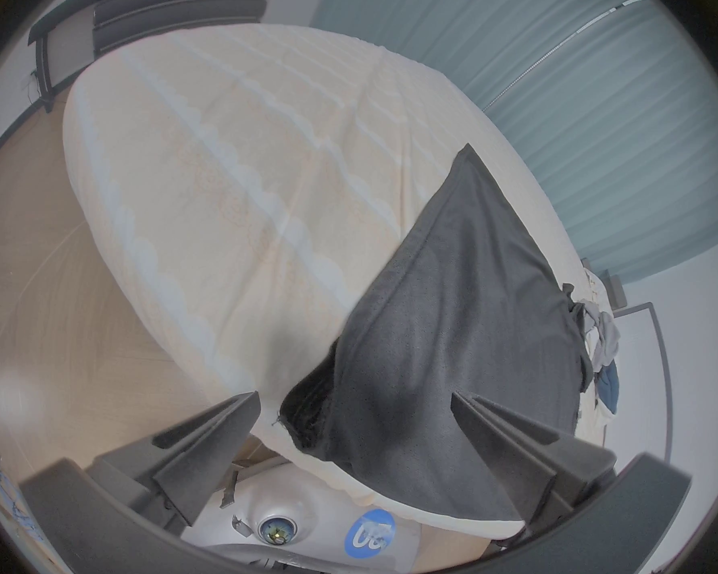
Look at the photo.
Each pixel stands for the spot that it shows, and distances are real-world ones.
> Could you work out the distance between the spot at pixel 433,394 and the spot at pixel 338,474? No need to be exact.
The distance is about 8cm.
> Could you work out the distance between the spot at pixel 484,447 and the spot at pixel 479,253? No need to be exact.
The distance is about 18cm.
> Could you work out the distance between the spot at pixel 363,391 and the spot at pixel 456,334? No need to be exact.
The distance is about 8cm.
> How far away from the viewer does the spot at pixel 433,394 sit? No need to be exact.
Maybe 12cm.
> Which one is deeper in the image, the spot at pixel 456,334 or the spot at pixel 338,474?
The spot at pixel 456,334 sits farther back.
> Give me the depth of the spot at pixel 363,391. No need to be exact.
10cm from the camera.
